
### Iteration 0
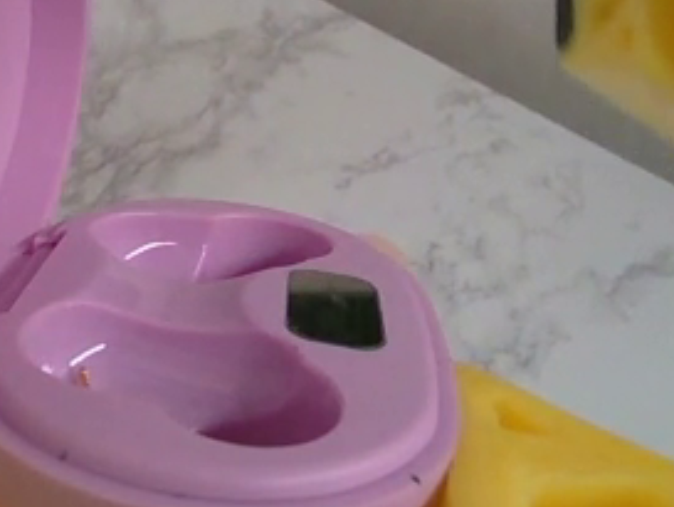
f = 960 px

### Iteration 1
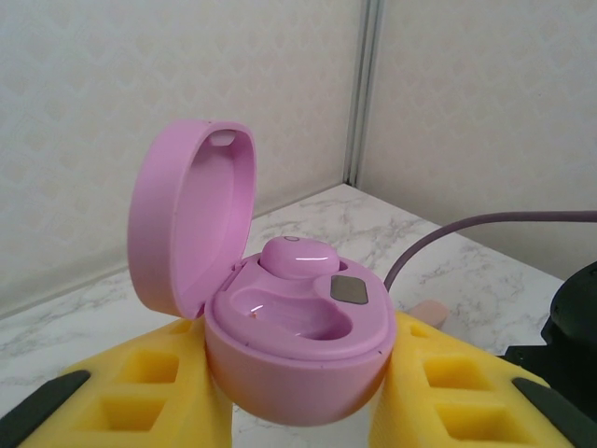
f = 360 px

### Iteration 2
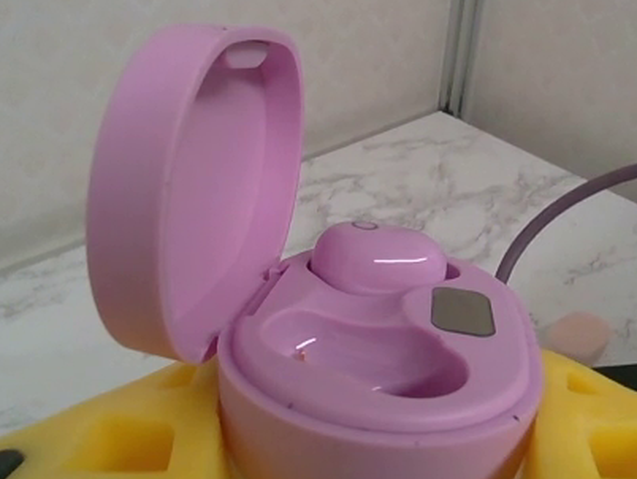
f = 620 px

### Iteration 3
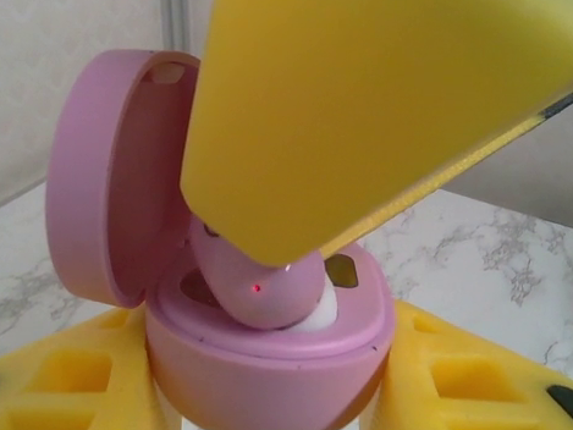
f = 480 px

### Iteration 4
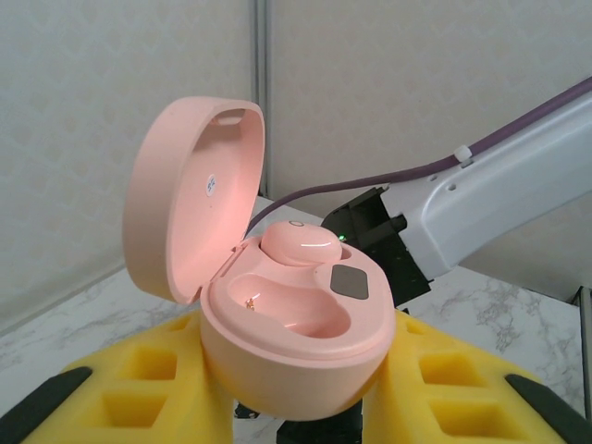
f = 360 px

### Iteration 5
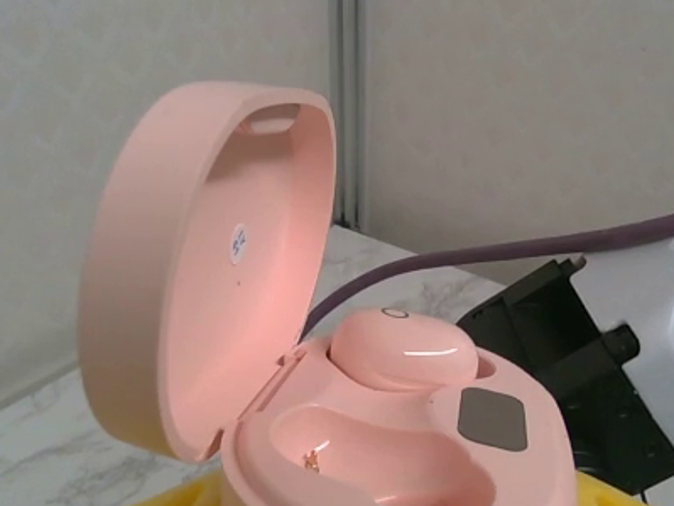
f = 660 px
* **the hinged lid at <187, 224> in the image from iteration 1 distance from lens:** 9.3 centimeters.
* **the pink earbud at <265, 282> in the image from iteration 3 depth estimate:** 5.8 centimeters.
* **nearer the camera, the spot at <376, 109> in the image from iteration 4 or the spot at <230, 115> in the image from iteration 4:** The spot at <230, 115> in the image from iteration 4.
